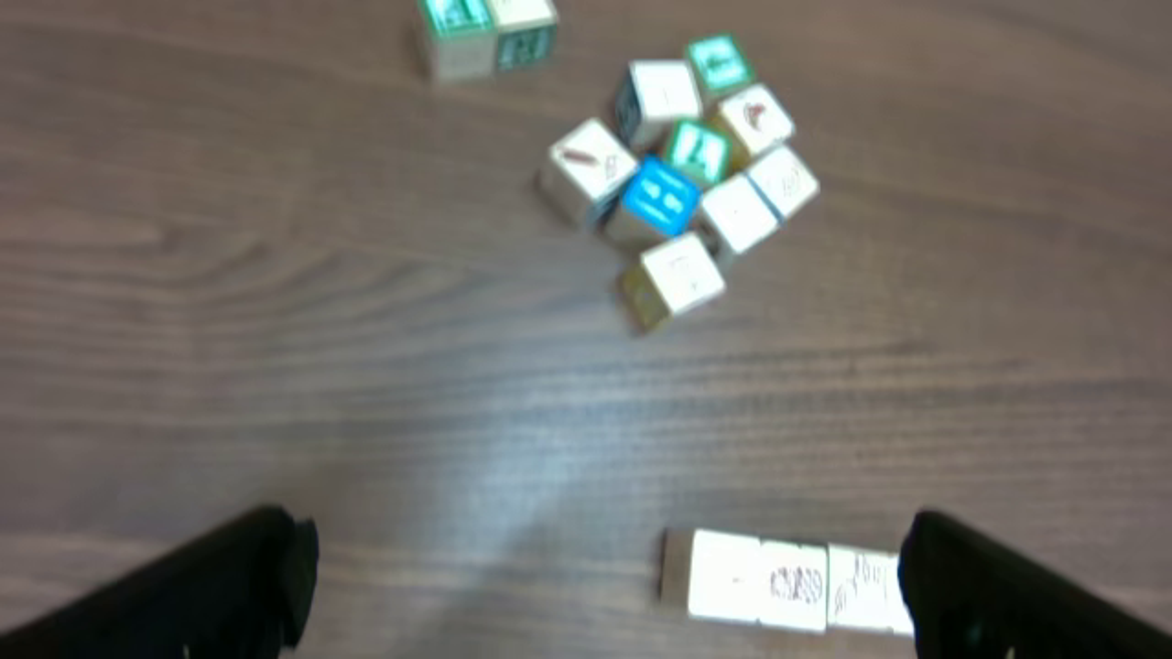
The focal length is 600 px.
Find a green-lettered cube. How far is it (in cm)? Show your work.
Location: (698, 149)
Edge pixels: (670, 134), (723, 170)
Size in the image = √((723 - 670)² + (170 - 134)²) = 64 px
Actual size ≈ 3.0 cm
Distance from the camera = focal length × actual size / size in the image = 600 × 3.0 / 64 = 28.1 cm
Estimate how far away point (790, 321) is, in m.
0.305
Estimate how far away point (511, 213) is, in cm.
28.4
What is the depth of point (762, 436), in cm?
28.4
